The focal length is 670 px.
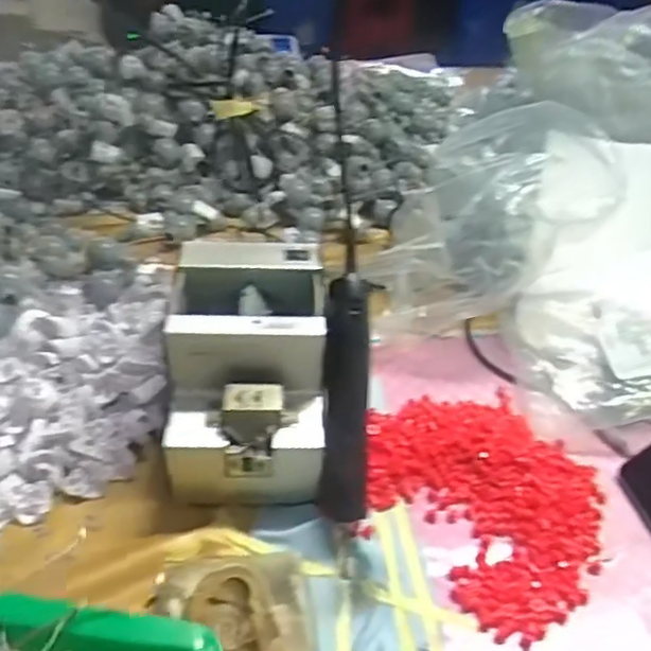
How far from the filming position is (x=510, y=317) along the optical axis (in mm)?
771

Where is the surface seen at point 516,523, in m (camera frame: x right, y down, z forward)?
(0.161, 0.166, 0.564)

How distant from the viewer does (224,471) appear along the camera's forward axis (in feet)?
1.750

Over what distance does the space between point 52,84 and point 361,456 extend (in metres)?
0.758

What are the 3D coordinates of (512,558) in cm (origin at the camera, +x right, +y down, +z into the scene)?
(15.2, 18.9, 54.5)

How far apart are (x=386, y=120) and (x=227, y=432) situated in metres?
0.708

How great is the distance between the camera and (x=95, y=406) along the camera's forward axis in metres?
0.606

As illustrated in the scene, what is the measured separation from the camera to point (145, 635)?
1.109 ft

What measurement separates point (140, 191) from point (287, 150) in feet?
0.739

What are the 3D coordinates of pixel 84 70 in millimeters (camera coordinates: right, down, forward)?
(-359, -380, 1002)

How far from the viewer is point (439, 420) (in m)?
0.642

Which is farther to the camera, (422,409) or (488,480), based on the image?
(422,409)

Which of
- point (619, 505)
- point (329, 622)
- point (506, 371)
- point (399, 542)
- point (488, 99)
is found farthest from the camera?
point (488, 99)

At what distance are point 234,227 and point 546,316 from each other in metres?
0.421

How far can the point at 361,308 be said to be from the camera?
57.7 centimetres

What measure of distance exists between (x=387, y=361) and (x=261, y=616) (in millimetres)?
333

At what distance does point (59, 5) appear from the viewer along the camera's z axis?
27.32 inches

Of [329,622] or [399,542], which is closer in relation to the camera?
[329,622]

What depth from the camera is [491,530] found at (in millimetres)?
567

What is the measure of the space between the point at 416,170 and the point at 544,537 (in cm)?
57.5

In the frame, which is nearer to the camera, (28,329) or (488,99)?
(28,329)

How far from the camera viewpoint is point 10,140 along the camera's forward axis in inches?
38.13

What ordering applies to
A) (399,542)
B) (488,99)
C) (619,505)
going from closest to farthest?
(399,542) → (619,505) → (488,99)
